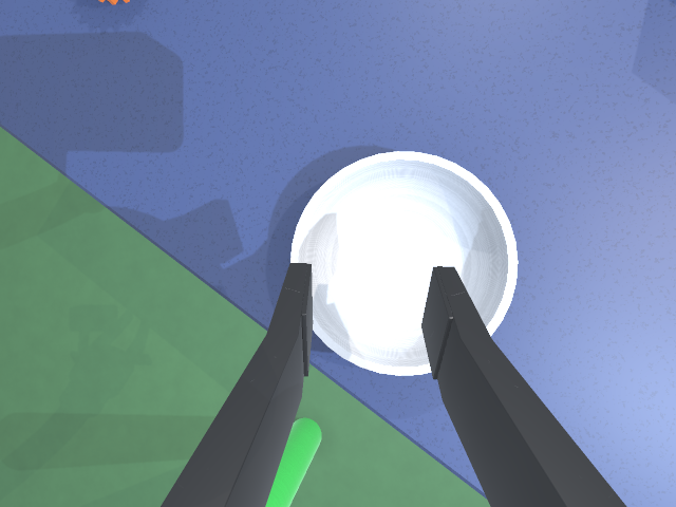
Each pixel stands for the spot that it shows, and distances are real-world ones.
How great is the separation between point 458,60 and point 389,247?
8.2 cm

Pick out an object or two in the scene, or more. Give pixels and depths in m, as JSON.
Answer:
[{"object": "bowl", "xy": [394, 254], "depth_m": 0.158}]

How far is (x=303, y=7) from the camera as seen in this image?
0.173m

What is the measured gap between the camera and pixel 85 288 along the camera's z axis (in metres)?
1.196

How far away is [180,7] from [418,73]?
0.116 meters

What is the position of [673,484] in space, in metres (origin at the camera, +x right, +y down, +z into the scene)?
(0.122, 0.084, 0.143)

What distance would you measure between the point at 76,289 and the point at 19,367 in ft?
1.026

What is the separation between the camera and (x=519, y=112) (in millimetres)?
156

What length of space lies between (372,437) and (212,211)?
1008 millimetres

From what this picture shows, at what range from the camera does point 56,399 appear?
1.199m

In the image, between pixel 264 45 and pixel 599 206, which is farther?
pixel 264 45

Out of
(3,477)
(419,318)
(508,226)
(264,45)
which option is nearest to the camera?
(508,226)

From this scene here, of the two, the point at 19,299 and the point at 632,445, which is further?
the point at 19,299

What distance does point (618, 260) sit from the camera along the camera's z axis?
0.486 feet

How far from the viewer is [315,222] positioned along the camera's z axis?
0.150 metres

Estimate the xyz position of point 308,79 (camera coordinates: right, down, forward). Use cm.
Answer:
(-1.3, -7.6, 17.1)

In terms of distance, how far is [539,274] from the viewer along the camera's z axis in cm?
15.3

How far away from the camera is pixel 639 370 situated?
0.478ft
